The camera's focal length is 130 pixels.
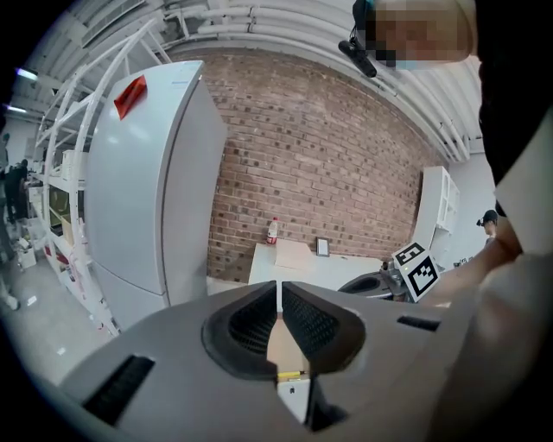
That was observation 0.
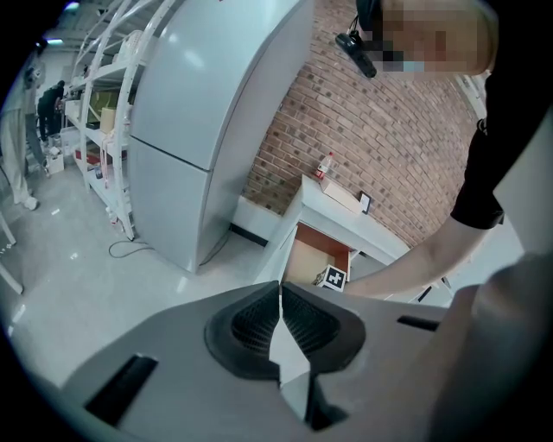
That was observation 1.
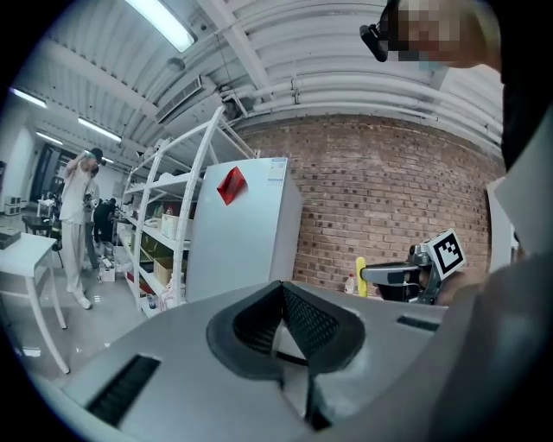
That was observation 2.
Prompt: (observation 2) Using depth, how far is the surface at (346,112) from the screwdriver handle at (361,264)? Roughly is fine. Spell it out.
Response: one hundred sixty-one centimetres

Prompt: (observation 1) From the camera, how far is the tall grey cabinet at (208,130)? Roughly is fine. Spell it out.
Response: thirty-two centimetres

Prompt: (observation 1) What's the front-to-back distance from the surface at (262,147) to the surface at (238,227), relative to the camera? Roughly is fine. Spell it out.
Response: thirty-two centimetres

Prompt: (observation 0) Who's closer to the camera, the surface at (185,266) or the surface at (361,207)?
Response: the surface at (185,266)

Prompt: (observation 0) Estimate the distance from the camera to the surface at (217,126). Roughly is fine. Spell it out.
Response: sixty-eight centimetres

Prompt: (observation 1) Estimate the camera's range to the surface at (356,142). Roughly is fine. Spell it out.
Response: seventy-six centimetres

